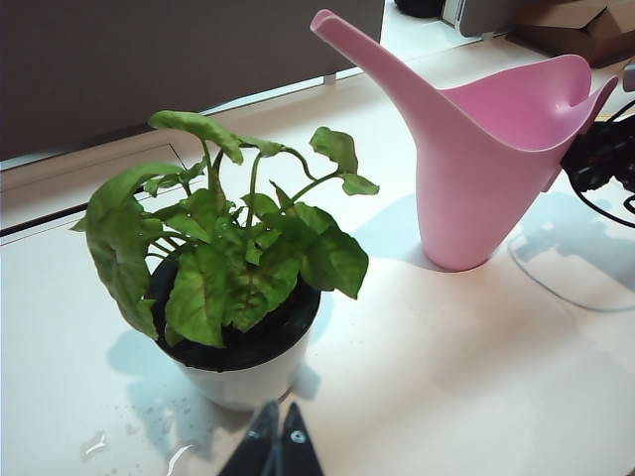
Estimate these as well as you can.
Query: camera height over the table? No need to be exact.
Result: ~41 cm.
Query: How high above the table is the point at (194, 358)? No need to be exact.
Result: ~13 cm.
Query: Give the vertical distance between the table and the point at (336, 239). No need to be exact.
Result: ~21 cm.
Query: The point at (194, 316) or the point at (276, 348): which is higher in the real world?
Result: The point at (194, 316).
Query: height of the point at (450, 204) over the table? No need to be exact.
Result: ~12 cm.
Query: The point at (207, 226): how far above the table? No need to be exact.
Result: ~21 cm.
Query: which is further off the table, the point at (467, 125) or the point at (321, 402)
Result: The point at (467, 125).
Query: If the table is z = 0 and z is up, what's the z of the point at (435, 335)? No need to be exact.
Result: ~0 cm.
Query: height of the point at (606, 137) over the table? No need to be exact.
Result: ~18 cm.
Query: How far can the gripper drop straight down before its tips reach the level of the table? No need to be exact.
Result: ~31 cm.
